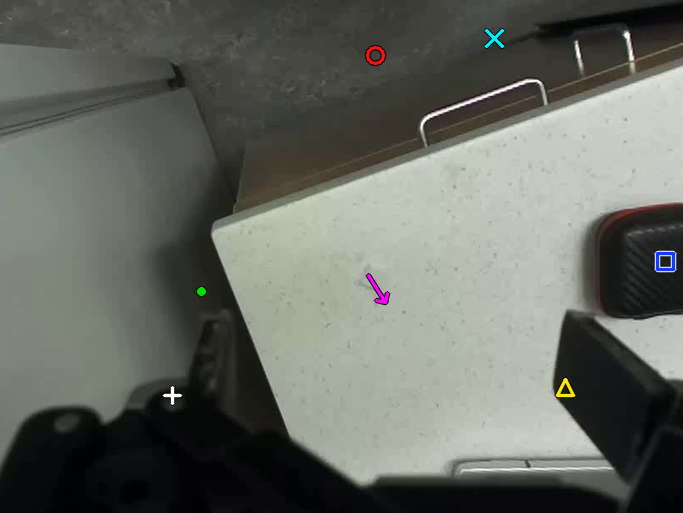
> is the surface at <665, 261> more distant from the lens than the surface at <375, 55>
No.
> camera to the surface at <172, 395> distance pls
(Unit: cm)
11.3
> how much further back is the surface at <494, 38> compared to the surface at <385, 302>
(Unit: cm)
85.1
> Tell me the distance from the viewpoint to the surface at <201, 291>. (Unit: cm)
71.8
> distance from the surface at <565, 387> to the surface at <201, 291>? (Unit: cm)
59.8
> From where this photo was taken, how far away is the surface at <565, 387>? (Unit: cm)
16.3
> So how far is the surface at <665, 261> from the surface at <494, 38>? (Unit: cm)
98.1
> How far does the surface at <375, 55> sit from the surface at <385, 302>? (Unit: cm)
94.5
